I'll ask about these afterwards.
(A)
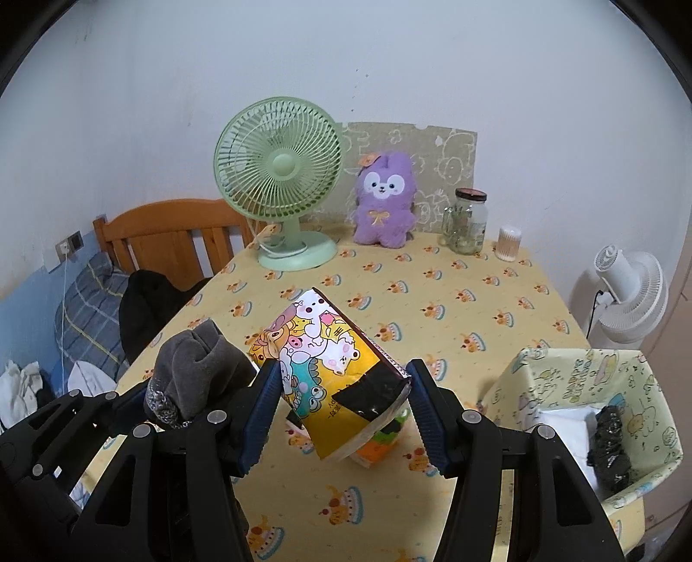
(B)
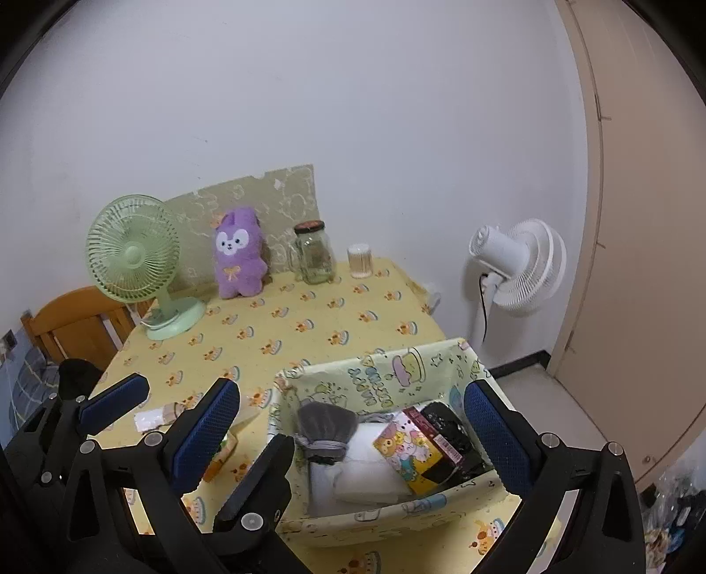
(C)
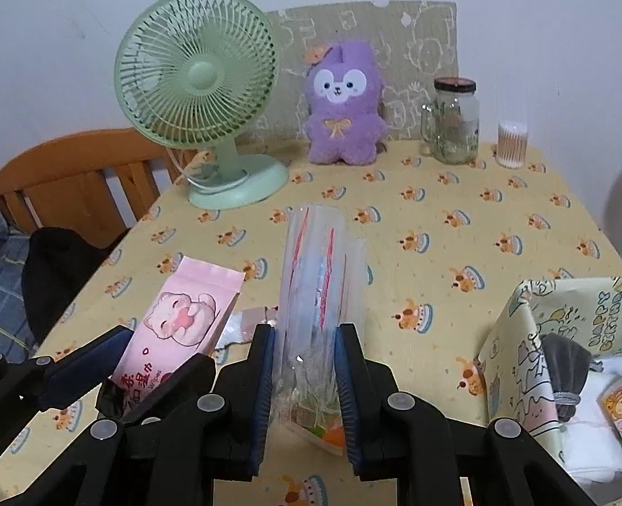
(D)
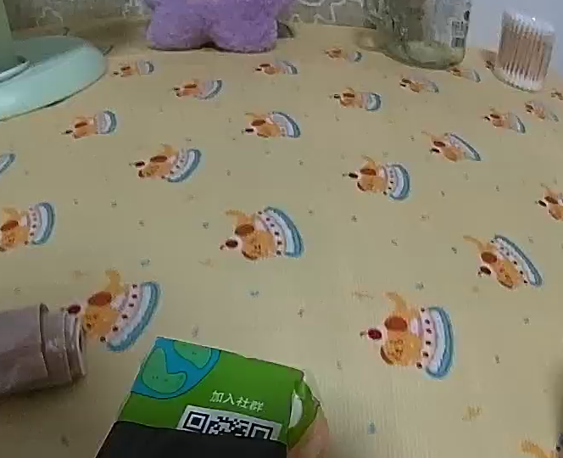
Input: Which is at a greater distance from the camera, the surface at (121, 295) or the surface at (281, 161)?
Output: the surface at (281, 161)
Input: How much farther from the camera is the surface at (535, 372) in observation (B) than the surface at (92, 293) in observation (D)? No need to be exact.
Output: 97 cm
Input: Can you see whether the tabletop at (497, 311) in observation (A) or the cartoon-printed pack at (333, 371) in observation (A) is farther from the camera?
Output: the tabletop
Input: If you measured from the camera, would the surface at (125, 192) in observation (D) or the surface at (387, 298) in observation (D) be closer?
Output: the surface at (387, 298) in observation (D)
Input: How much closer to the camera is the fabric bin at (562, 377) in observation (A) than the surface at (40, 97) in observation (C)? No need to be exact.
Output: 49 cm
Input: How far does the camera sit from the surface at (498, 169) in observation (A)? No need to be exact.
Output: around 52 cm
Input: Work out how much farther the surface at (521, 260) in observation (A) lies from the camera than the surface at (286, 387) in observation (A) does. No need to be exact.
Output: around 42 cm
